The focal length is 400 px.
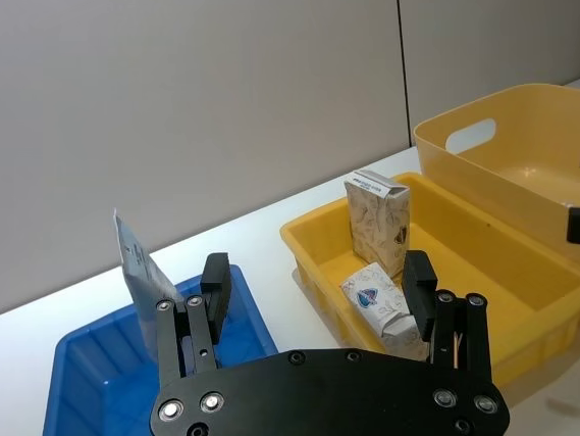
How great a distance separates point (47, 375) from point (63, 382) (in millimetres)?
118

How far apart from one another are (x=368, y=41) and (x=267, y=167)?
0.209 metres

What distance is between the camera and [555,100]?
0.429 meters

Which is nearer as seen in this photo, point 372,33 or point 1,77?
point 1,77

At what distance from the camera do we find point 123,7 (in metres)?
0.386

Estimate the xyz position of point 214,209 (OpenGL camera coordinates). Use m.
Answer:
(-0.099, 0.011, -0.535)

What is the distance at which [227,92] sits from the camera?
46.5cm

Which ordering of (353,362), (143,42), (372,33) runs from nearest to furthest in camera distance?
(353,362) < (143,42) < (372,33)

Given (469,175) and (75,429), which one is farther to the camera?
(469,175)

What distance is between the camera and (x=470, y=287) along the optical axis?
344 mm

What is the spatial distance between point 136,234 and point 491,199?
40.4 centimetres

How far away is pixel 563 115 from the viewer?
427mm

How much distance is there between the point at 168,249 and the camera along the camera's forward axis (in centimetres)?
50.5

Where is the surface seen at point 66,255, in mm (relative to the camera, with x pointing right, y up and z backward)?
(-266, -45, -483)

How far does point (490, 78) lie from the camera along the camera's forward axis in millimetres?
633

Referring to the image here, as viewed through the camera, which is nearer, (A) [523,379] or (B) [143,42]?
(A) [523,379]

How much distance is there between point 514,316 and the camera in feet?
1.028

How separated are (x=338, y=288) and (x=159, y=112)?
0.271 meters

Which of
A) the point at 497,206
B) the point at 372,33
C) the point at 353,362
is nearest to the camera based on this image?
the point at 353,362

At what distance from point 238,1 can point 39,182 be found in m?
0.285

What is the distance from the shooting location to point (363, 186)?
352 mm

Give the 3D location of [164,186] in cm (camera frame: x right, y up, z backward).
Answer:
(-15.1, 3.8, -48.9)

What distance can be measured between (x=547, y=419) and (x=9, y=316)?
20.50 inches
